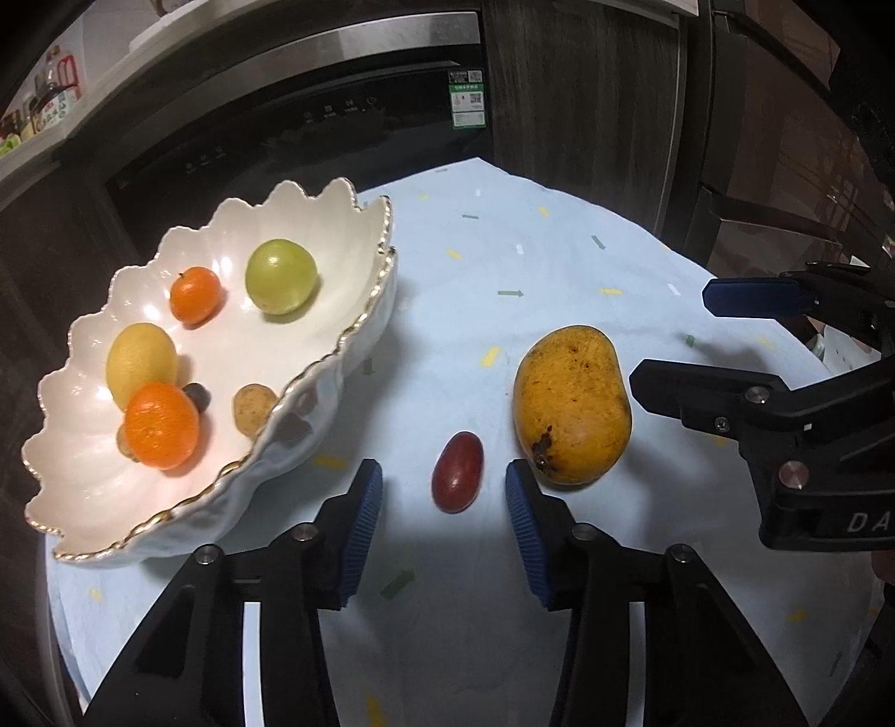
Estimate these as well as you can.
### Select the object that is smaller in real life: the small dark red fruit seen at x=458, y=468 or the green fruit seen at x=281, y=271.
small dark red fruit

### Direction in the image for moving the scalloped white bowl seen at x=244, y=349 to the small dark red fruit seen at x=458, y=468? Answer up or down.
down

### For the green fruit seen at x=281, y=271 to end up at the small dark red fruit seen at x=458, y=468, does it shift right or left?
right

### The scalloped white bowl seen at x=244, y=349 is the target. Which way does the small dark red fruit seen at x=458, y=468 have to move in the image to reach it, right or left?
left

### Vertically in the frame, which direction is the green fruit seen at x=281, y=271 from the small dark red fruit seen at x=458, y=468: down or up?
up

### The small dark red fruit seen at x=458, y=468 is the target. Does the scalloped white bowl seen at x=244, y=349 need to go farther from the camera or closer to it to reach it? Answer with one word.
closer

